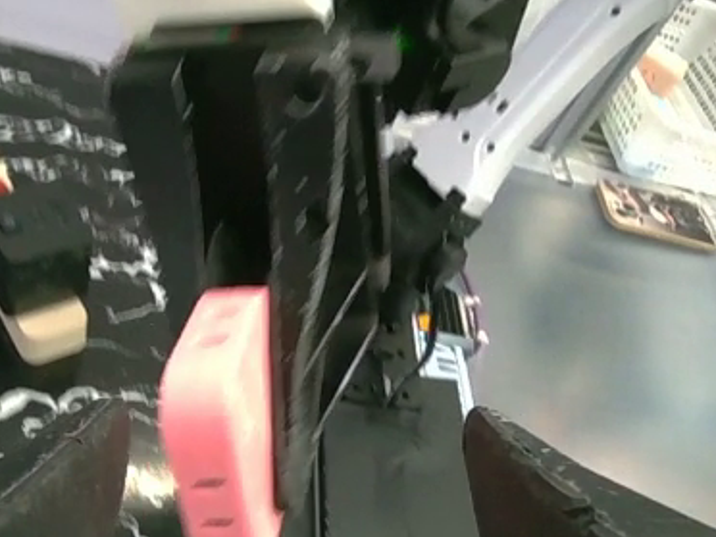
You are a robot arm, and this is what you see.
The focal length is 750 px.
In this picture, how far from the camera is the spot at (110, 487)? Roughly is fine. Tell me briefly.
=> Looks like 13 cm.
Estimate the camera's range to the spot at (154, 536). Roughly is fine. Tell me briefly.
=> It's 45 cm away.
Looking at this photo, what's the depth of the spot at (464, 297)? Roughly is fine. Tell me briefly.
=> Somewhere near 69 cm.
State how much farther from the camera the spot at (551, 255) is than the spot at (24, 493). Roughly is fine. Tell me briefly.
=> Approximately 69 cm.
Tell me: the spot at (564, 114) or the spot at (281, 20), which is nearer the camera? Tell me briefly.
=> The spot at (281, 20) is closer.
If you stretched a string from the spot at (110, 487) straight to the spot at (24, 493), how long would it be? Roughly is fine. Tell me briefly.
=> The distance is about 4 cm.
